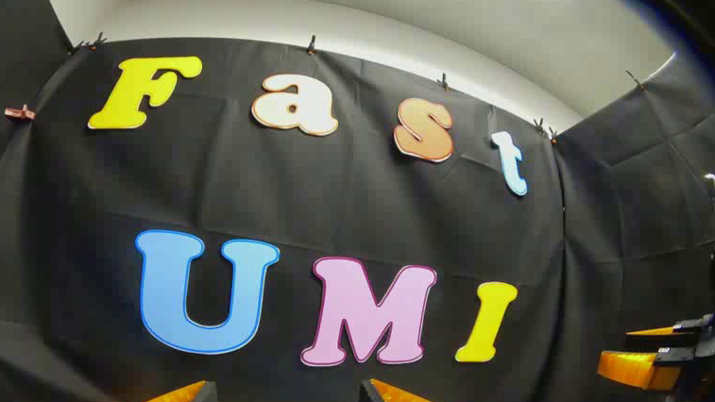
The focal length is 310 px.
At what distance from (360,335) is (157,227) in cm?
57.5

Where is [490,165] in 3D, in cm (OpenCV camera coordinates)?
(48.4, -16.0, 102.7)

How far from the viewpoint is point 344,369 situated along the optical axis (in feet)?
2.19

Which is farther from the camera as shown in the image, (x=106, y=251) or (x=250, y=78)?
(x=250, y=78)

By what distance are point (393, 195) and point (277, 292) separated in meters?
0.43

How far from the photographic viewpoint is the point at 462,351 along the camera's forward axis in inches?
31.66

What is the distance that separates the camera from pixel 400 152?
91.8 cm

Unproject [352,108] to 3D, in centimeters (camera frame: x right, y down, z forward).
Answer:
(-0.4, -33.2, 93.1)

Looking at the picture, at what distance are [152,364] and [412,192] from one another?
0.88 m

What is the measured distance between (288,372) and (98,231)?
613mm

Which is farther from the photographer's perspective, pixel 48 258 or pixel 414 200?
pixel 414 200

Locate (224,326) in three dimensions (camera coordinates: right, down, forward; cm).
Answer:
(-29.2, 31.3, 58.0)

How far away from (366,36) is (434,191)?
3.392 feet

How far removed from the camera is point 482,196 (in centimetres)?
95.8

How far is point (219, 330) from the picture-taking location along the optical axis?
574 mm

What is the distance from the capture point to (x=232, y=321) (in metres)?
0.59

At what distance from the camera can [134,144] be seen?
605 millimetres

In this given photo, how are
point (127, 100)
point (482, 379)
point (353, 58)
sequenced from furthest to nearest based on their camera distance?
1. point (353, 58)
2. point (482, 379)
3. point (127, 100)

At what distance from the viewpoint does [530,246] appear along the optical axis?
982 millimetres

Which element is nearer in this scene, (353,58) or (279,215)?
(279,215)

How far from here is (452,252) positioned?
0.86 metres

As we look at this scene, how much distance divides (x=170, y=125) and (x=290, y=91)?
378 millimetres

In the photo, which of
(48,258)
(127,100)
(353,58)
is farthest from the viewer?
(353,58)
